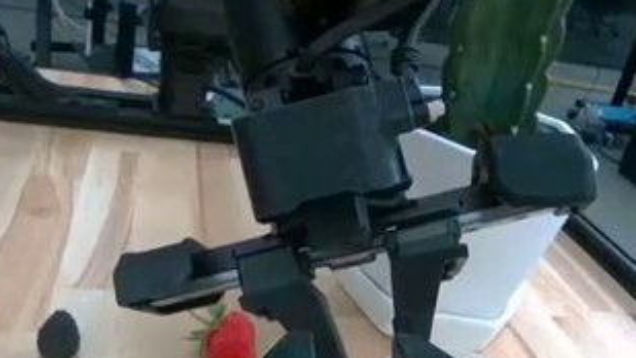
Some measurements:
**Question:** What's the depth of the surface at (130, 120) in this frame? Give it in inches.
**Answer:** 26.4 in

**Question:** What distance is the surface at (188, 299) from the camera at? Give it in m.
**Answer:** 0.262 m

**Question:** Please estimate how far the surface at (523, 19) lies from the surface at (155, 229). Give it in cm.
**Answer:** 29.7 cm

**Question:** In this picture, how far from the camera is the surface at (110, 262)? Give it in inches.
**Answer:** 17.9 in

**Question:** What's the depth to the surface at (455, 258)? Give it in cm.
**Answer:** 25.7 cm

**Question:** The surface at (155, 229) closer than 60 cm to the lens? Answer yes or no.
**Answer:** Yes

